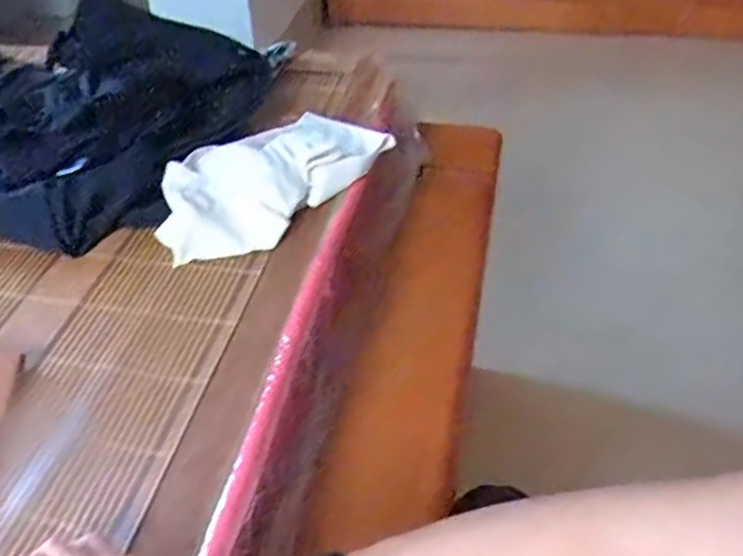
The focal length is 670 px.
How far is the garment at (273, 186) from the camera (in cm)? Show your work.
Endpoints: (161, 224), (396, 144)
True size ≈ 24.9 cm
Size in pixels = √((396 - 161)² + (224 - 144)²) = 248 px
Depth = focal length · true size / size in pixels = 670 · 24.9 / 248 = 67.3 cm
